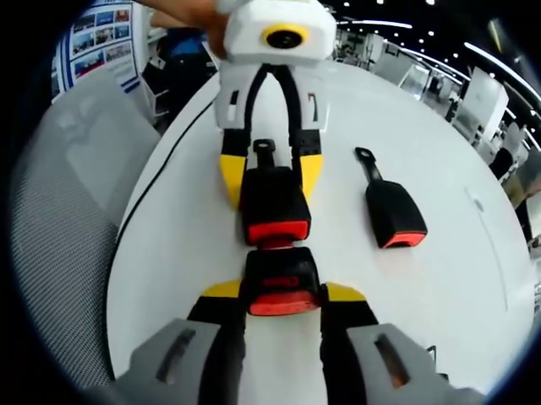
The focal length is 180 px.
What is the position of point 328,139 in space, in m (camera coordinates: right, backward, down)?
(0.077, -0.249, -0.102)

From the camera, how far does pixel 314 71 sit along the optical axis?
4.68 inches

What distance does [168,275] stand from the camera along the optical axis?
125mm

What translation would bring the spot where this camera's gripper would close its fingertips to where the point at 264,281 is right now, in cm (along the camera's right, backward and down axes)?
(-1.2, 2.0, -1.5)

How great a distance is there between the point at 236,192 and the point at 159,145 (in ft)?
0.672

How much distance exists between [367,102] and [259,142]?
395 millimetres

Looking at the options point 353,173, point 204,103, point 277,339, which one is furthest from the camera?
point 204,103

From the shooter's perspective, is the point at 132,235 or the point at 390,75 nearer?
the point at 132,235

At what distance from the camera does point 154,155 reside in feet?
0.730

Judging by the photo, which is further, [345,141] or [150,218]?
[345,141]

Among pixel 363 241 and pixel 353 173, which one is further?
pixel 353 173

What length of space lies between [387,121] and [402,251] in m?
0.341

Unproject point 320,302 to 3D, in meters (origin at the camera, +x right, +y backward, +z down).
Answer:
(0.027, -0.097, 0.060)

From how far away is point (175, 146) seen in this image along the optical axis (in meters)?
0.232

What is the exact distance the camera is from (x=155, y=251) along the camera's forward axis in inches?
5.37

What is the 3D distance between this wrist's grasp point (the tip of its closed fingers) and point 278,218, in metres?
0.054

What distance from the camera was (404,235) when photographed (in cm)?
12.7

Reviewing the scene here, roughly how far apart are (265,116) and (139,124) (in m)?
0.225

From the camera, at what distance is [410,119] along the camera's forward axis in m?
0.390

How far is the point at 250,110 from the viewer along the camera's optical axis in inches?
5.36

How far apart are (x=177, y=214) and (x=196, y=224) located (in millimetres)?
27

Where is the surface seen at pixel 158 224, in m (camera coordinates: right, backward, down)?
(-0.122, -0.154, 0.019)

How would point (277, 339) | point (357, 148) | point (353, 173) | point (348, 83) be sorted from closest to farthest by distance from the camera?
point (277, 339)
point (353, 173)
point (357, 148)
point (348, 83)

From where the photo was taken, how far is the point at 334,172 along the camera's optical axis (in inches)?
8.09

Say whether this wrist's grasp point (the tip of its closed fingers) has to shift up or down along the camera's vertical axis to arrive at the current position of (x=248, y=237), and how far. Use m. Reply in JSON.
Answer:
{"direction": "up", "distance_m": 0.039}

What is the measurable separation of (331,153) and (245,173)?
0.443ft

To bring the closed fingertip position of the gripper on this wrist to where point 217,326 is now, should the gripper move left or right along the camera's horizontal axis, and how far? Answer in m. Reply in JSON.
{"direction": "left", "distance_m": 0.029}
